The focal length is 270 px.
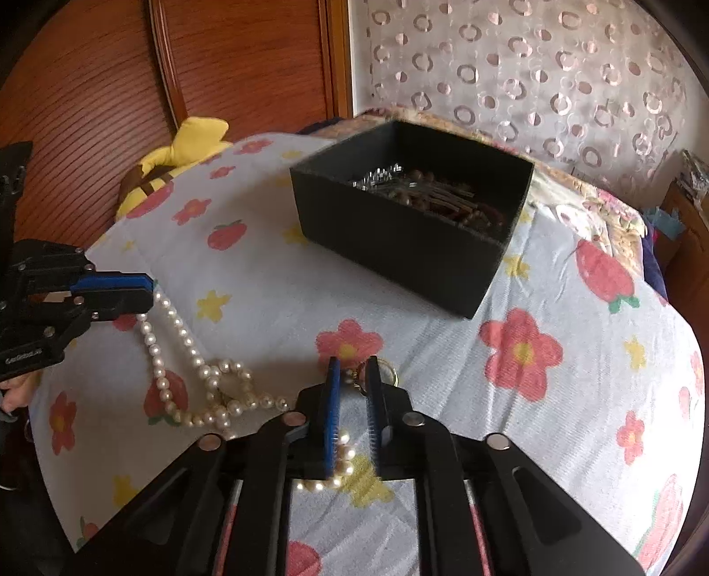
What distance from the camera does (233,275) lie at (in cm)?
17.7

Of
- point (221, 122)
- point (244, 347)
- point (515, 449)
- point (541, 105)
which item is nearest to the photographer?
point (515, 449)

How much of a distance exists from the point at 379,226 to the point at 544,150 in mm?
1954

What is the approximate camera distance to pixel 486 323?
144 mm

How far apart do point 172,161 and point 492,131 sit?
1865 millimetres

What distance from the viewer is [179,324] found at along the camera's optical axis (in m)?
0.15

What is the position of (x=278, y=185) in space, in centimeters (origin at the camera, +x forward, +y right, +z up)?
(24.9, -7.4, 10.1)

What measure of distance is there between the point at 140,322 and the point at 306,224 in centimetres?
14.3

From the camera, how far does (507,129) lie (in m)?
1.41

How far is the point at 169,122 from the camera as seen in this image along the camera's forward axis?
1.867ft

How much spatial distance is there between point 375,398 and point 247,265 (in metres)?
0.13

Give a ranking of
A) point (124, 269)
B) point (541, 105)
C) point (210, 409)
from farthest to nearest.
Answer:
point (541, 105), point (124, 269), point (210, 409)

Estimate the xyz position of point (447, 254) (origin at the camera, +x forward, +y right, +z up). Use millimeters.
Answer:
(123, 43, 16)

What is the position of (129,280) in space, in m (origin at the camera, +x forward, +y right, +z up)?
(0.123, -0.133, 0.006)

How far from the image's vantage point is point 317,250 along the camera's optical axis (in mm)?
186

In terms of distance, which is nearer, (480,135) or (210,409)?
(210,409)

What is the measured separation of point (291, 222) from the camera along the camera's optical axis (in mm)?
208

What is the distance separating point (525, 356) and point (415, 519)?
0.337 ft

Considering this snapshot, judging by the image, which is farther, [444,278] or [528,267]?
[528,267]

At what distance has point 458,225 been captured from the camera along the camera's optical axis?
0.11 meters

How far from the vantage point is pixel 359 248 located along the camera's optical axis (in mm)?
163

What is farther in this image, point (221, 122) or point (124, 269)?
point (221, 122)
